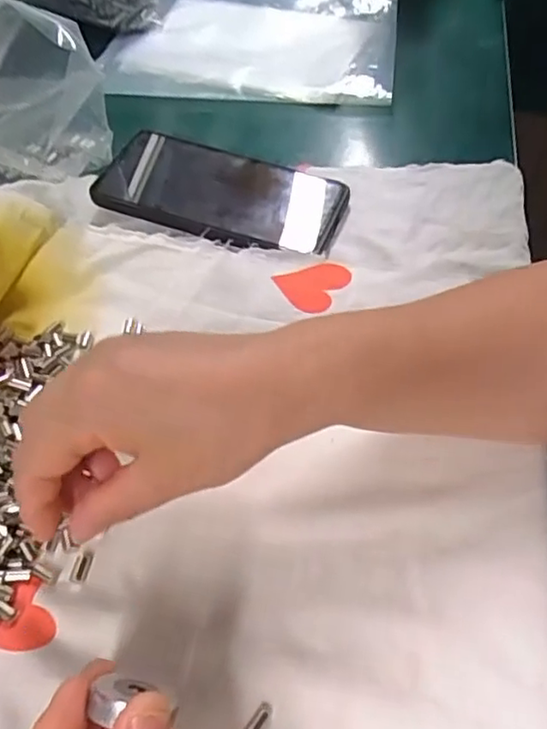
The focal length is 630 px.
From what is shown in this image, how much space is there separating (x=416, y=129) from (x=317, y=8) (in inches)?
7.94

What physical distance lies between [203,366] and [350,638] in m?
0.131

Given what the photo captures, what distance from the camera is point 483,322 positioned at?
0.269m

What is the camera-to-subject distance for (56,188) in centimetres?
44.7

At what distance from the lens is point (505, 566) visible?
0.274 meters

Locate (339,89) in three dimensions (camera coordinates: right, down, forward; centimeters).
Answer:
(5.4, -22.2, 50.8)

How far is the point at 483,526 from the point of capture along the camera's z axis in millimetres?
286

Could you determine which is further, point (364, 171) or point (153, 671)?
point (364, 171)

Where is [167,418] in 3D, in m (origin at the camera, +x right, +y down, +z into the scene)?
(-0.038, 0.020, 0.234)

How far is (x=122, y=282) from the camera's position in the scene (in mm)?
396

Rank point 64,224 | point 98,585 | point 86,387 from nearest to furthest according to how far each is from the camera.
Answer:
point 86,387 < point 98,585 < point 64,224

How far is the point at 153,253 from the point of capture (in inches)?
15.93

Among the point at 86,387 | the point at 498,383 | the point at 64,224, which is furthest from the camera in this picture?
the point at 64,224

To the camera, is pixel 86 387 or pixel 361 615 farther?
pixel 361 615

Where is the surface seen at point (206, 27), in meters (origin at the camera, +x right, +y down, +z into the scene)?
(-0.061, -0.312, 0.595)

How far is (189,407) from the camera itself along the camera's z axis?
9.19 inches

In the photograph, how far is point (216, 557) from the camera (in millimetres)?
286

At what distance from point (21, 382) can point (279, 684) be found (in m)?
0.201

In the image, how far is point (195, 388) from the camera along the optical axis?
233mm

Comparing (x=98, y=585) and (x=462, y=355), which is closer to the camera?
(x=462, y=355)

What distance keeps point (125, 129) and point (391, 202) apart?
23.5 centimetres

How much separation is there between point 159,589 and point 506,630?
0.151 metres

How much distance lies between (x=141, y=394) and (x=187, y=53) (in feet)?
1.459
